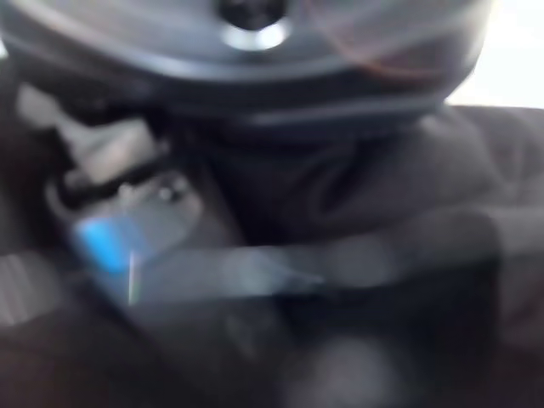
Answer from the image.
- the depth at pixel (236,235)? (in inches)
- 5 in
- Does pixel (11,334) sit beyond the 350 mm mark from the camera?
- no
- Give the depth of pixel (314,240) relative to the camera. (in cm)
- 12 cm
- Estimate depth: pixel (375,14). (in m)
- 0.16 m
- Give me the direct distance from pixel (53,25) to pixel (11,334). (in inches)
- 7 in
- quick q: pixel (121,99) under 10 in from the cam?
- yes
